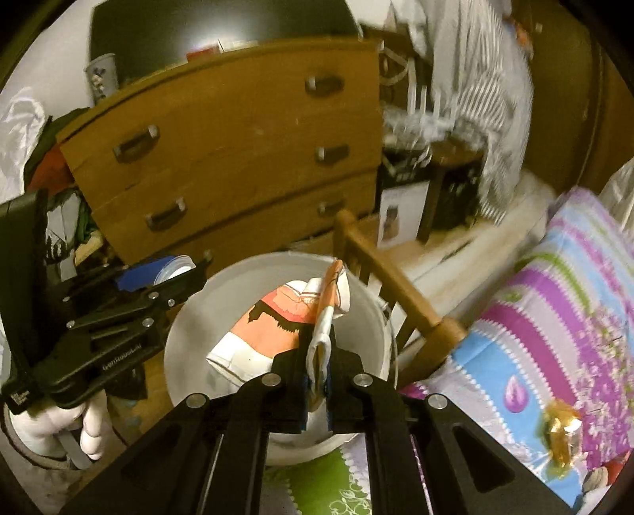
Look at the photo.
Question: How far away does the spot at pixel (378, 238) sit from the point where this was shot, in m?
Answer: About 0.951m.

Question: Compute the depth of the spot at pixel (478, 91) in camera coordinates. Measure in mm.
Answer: About 662mm.

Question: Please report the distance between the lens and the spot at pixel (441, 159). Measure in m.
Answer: About 0.731m.

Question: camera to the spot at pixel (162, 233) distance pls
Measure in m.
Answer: About 0.499m.

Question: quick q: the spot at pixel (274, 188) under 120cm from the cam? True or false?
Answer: True.

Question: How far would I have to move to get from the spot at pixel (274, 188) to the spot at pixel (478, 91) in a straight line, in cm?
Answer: About 99.7cm.

